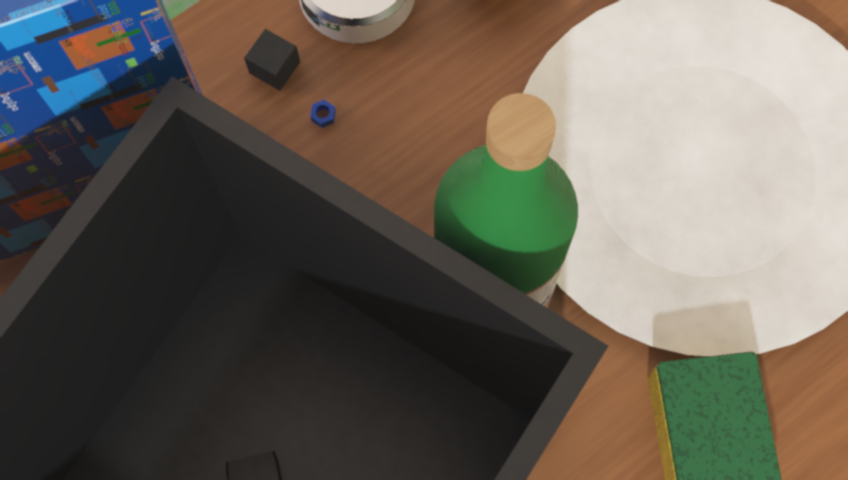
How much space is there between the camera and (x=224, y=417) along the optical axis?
794mm

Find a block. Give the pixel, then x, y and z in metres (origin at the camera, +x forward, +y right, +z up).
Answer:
(272, 59), at (0.844, -0.105, 0.125)

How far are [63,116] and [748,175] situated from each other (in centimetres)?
45.4

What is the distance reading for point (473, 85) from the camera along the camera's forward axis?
0.866m

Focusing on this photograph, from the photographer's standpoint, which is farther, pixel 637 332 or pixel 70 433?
pixel 637 332

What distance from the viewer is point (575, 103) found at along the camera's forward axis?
0.851m

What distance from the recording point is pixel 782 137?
2.784 feet

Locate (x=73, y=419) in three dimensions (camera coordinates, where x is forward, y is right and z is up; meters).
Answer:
(0.739, -0.212, -0.109)

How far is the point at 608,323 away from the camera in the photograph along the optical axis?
2.623 feet

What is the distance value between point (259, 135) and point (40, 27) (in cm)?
11.7

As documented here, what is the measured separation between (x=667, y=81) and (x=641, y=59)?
0.024 m

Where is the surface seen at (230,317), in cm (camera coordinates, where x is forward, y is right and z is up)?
(81.4, -12.9, -5.2)

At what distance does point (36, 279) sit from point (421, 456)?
0.292 metres

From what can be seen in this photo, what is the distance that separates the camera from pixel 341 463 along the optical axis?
0.785m

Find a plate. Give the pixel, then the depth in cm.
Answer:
(703,171), 84.2 cm

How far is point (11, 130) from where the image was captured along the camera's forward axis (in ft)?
2.197

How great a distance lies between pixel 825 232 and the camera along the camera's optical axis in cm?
82.4

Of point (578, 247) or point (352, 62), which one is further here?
point (352, 62)

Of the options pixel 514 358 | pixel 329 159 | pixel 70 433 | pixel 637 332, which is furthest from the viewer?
pixel 329 159
